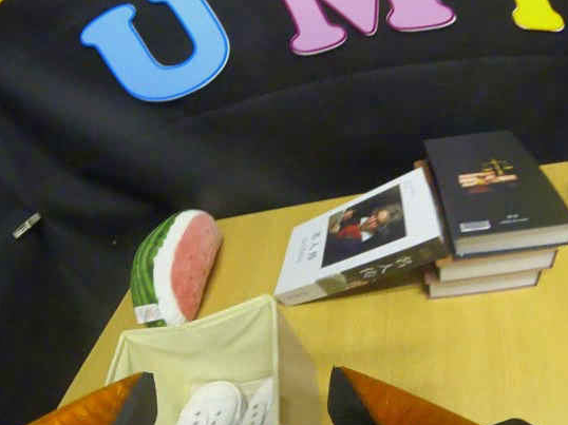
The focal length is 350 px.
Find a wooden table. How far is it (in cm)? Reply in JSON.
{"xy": [510, 352], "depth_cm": 30.1}
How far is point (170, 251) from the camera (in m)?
0.605
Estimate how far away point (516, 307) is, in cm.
34.2
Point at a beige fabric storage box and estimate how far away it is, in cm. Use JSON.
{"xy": [288, 374], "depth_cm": 29.4}
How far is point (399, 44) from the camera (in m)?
0.533
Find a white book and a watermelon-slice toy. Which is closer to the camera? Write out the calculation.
White book: pixel (361, 249), depth ≈ 45.5 cm
Watermelon-slice toy: pixel (176, 266), depth ≈ 59.2 cm
Depths: 45.5 < 59.2
Closer to the camera: white book
